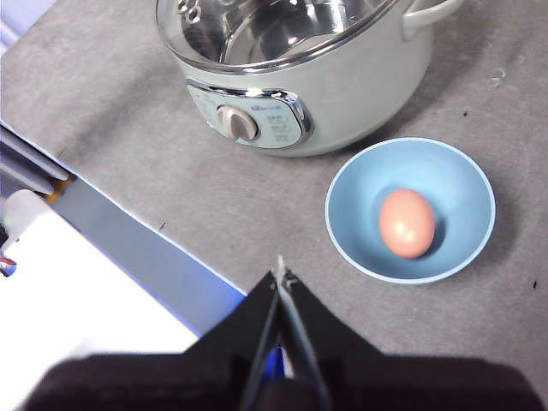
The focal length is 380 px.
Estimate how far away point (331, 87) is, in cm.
30.3
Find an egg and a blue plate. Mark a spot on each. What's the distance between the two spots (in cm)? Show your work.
Egg: at (406, 216), depth ≈ 30.3 cm
Blue plate: at (431, 167), depth ≈ 32.0 cm
Offset across the image ≈ 4.7 cm
Depth offset = 32.0 - 30.3 = 1.7 cm
Total distance = √(offset across the image² + depth offset²) = √(4.7² + 1.7²) = 5.0 cm
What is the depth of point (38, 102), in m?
0.60
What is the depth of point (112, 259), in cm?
42.7
